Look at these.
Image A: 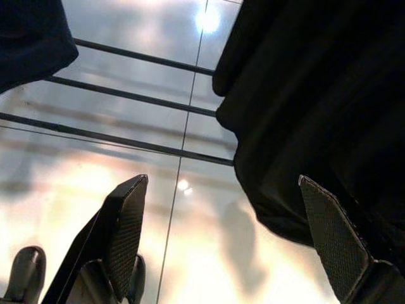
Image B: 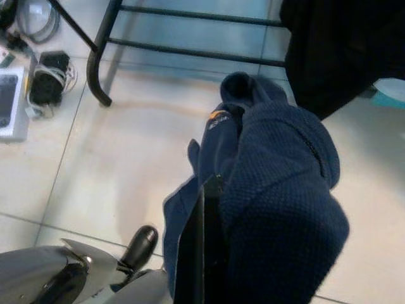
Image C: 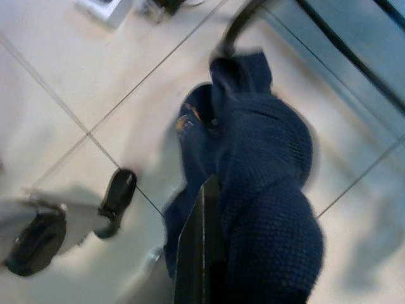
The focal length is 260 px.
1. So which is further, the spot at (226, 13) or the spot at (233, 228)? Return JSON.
{"value": "spot at (226, 13)"}
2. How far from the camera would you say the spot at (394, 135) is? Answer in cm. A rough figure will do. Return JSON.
{"value_cm": 64}
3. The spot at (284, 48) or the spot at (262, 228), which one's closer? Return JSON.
{"value": "spot at (262, 228)"}
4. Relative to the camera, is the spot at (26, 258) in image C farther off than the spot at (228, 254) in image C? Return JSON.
{"value": true}
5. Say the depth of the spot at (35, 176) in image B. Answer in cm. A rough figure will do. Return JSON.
{"value_cm": 80}
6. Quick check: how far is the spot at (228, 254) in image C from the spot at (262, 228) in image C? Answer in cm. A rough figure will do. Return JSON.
{"value_cm": 1}
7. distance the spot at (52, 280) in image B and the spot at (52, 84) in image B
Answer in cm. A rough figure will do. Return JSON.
{"value_cm": 66}
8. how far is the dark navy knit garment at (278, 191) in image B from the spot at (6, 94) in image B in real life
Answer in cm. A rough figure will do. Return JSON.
{"value_cm": 102}
